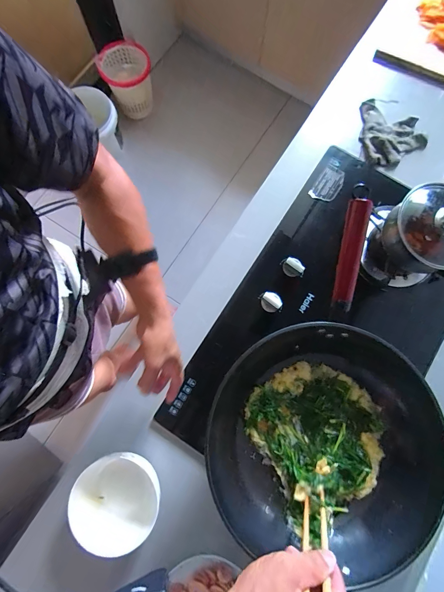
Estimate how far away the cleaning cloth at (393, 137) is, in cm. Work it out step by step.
Edges: (374, 99), (374, 167)
Physical span ≈ 16.4 cm
Span in the image = 167 − 99 = 68 px
Focal length ≈ 290 px
Distance from the camera = focal length × physical span / span in the image = 290 × 16.4 / 68 = 69.9 cm
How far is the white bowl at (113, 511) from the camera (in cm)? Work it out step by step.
Edges: (115, 452), (115, 558)
Physical span ≈ 18.7 cm
Span in the image = 558 − 452 = 106 px
Distance from the camera = focal length × physical span / span in the image = 290 × 18.7 / 106 = 51.2 cm
